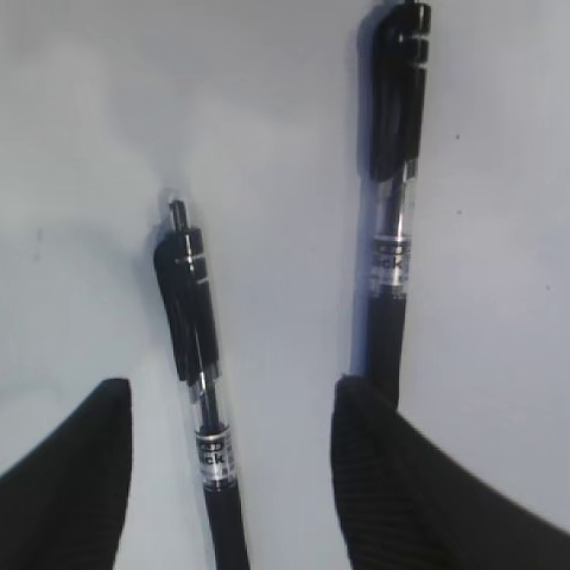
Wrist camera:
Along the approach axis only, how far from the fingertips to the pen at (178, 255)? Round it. approx. 6 cm
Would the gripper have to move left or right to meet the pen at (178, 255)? left
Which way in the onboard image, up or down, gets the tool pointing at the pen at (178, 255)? up
